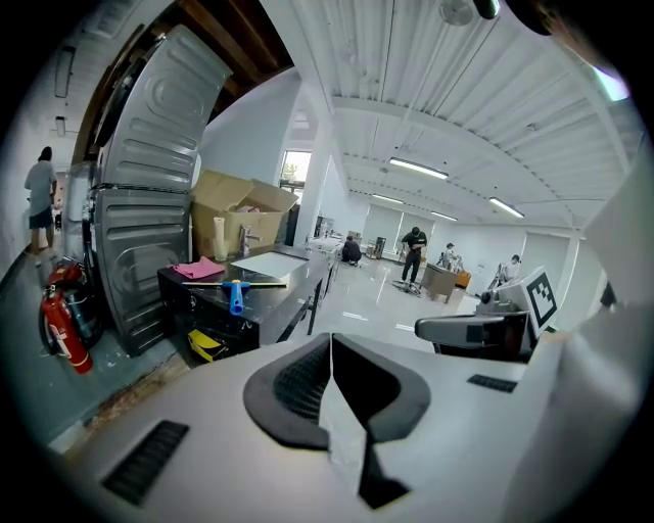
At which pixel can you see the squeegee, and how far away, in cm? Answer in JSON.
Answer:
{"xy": [237, 293], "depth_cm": 37.4}

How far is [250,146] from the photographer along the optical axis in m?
1.292

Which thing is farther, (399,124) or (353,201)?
(353,201)

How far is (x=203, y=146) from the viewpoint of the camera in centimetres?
136.3

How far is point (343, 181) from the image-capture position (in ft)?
13.748

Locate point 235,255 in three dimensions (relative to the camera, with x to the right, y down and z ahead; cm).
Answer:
(-49.8, -2.5, 76.6)

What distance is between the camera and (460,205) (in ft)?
12.383

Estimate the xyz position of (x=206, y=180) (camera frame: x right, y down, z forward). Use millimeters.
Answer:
(-781, -524, 785)

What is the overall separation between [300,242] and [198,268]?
1.801 meters

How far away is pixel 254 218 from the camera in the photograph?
907mm

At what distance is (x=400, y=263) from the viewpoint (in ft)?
14.904

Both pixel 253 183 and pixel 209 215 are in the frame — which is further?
pixel 253 183

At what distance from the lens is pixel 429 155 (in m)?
2.282

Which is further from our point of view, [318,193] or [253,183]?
[318,193]

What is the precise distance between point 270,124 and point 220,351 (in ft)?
6.412

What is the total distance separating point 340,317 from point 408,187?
166.11 inches

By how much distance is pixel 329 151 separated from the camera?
6.530ft

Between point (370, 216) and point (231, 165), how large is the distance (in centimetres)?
381.7
